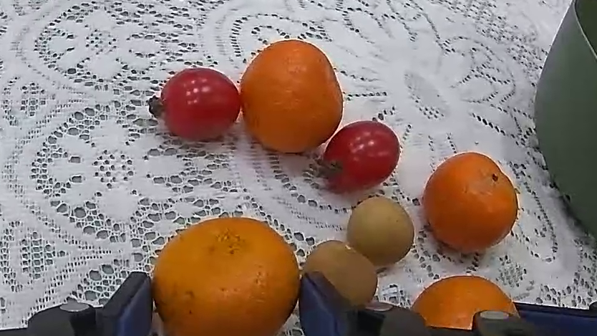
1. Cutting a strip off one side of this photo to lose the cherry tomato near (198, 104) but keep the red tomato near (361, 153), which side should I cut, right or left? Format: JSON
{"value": "left"}
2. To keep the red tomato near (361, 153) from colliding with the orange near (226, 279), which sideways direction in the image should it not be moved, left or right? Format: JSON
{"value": "left"}
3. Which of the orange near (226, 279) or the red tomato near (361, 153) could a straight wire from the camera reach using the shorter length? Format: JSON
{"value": "the orange"}
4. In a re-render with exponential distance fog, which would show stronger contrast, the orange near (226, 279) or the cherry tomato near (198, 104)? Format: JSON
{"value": "the orange"}
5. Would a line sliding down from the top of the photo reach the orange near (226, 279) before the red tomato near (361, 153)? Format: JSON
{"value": "no"}
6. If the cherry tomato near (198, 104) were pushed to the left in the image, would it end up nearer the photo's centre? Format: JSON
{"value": "no"}
